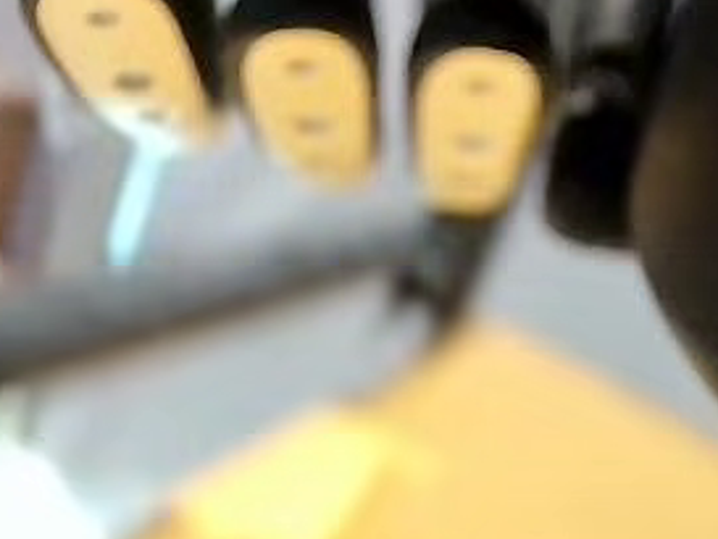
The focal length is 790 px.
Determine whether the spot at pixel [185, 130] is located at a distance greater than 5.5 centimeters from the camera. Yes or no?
Yes.
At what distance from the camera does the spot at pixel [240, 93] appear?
That's 9.8 centimeters.
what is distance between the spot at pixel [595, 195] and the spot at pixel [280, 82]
Roughly 4.5 centimeters in a straight line.
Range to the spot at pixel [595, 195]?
Its depth is about 10.8 centimeters.
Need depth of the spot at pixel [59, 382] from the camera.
Looks like 14.1 centimeters.
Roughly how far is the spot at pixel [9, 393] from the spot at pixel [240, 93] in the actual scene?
approx 6.8 centimeters
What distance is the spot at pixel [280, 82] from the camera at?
Looks like 9.6 centimeters.
